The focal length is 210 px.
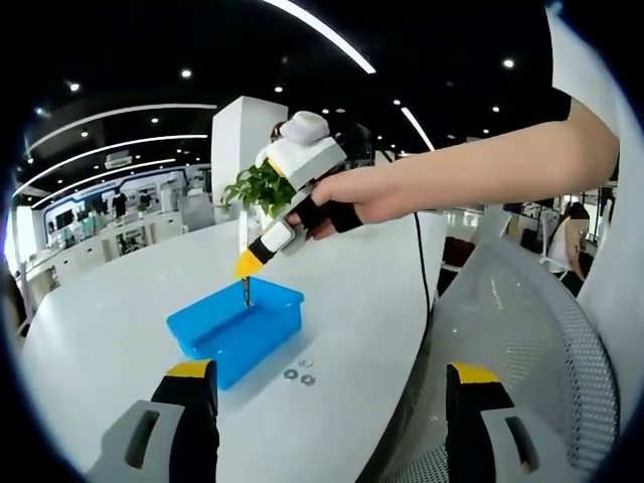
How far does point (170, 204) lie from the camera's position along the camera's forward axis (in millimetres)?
2324

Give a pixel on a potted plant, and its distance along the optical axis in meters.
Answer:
(261, 186), 0.690 meters

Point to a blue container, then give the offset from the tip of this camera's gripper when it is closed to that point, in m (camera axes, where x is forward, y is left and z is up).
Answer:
(235, 327), offset (0.176, 0.153, -0.043)

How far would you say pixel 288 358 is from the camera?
0.245m

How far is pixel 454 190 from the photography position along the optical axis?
6.05 inches

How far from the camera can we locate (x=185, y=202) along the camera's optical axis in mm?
1947

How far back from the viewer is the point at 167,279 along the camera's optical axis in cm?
43.5

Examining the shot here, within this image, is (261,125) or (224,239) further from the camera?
(261,125)

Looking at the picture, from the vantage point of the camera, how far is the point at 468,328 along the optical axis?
0.220 metres

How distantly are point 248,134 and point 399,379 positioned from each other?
10.436 feet

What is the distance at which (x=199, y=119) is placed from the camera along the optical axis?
261.4 cm

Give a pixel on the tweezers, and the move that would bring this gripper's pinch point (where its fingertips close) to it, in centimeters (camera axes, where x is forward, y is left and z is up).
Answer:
[247, 290], offset (14.0, 11.4, 2.2)

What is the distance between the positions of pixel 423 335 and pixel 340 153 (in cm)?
26.6

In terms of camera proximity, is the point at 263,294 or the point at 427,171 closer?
the point at 427,171

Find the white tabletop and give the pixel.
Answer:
(121, 302)

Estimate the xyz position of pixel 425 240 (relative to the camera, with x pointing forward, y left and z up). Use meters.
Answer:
(0.753, -0.349, 0.078)

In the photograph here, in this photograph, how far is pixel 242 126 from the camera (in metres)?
2.283

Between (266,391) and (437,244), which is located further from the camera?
(437,244)

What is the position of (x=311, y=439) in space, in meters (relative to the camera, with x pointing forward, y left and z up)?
(0.143, 0.020, -0.162)

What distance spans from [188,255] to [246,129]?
261.7 centimetres

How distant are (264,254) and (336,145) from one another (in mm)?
138
